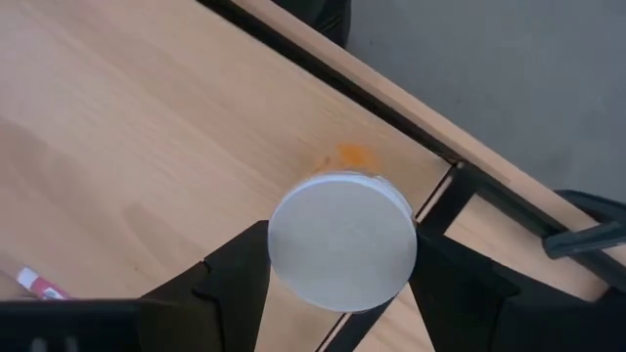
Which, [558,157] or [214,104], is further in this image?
[558,157]

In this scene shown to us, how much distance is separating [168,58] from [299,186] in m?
0.131

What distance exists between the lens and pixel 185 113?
0.179 meters

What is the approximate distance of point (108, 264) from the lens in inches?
7.82

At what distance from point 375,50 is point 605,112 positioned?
778 mm

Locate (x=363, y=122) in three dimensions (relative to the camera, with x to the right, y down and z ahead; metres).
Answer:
(0.028, -0.029, 0.169)

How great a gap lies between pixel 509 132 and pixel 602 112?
287 millimetres

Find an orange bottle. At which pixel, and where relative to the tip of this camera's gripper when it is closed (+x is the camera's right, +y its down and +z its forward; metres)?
(342, 241), offset (-0.001, 0.000, -0.014)

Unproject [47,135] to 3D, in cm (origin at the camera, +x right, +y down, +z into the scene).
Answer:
(-15.9, -2.6, 19.1)

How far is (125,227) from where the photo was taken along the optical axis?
0.635 feet

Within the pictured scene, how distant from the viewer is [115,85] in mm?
182

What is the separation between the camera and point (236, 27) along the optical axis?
17.0 cm

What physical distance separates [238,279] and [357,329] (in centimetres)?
10.4

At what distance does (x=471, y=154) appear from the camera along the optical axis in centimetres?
29.1

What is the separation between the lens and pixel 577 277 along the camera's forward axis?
1.011 feet

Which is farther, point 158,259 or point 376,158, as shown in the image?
point 158,259

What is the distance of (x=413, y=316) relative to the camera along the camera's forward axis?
0.334 m

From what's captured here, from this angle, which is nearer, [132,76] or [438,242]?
[438,242]
